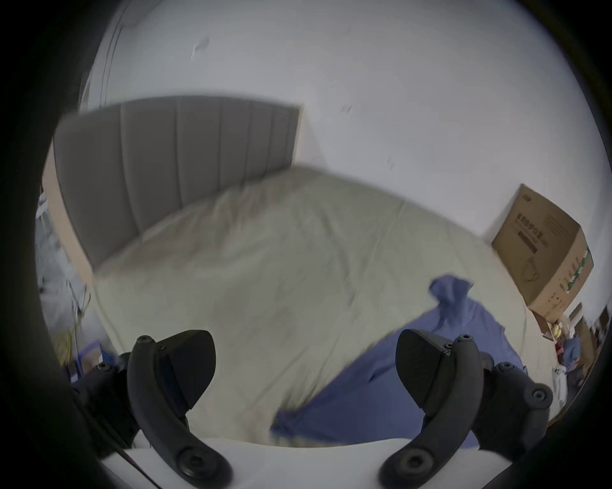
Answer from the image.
Query: Guess how far point (229,382) is from the lens. Round it.
Result: approx. 19 cm
Query: What's nearer the camera in this picture, point (358,291) or point (218,287)?
Result: point (218,287)
Query: Is point (442,271) more remote from the camera than point (181,154)? True or false?
Result: true
Query: Tell me the distance from the camera to point (161,148). Round it.
Result: approx. 32 cm
Query: Camera distance of point (203,118)? Round it.
Result: approx. 39 cm
Query: Taking depth into account, what's the distance between point (181,154) and point (161,148)? Round it.
Result: approx. 7 cm
